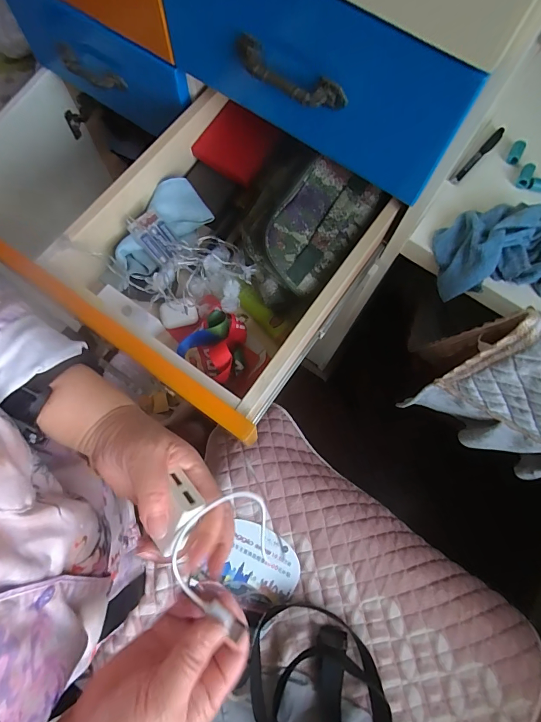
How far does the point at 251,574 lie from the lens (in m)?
0.622

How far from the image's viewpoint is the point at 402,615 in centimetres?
60.8

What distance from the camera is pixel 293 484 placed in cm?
67.0

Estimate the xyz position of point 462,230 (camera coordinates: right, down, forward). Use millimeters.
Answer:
(282, -191, 553)

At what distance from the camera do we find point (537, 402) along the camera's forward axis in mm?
468

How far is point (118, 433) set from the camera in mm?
272

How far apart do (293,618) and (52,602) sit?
48.6 centimetres

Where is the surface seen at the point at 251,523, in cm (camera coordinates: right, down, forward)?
(-3.3, 27.7, 63.8)

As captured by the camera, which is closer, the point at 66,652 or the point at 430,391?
the point at 66,652

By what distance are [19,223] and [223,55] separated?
0.553 m

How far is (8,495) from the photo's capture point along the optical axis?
22.7 cm

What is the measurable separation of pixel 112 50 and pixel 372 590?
3.181 feet

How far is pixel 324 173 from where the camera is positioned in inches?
20.72

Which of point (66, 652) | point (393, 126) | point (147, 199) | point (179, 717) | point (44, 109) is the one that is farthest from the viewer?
point (44, 109)

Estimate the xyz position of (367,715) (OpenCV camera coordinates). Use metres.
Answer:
(0.148, 0.545, 0.574)

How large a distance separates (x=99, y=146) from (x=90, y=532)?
3.393ft

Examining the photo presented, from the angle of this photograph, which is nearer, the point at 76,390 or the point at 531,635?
the point at 76,390

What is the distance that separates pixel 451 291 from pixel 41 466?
21.65 inches

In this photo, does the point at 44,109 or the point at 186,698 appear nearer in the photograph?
the point at 186,698

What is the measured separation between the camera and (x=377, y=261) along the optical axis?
25.37 inches

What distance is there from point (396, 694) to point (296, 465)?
0.374 metres

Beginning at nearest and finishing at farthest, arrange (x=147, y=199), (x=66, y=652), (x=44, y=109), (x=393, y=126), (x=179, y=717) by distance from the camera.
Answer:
(x=179, y=717) → (x=66, y=652) → (x=393, y=126) → (x=147, y=199) → (x=44, y=109)

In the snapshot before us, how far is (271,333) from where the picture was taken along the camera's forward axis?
58.5 cm
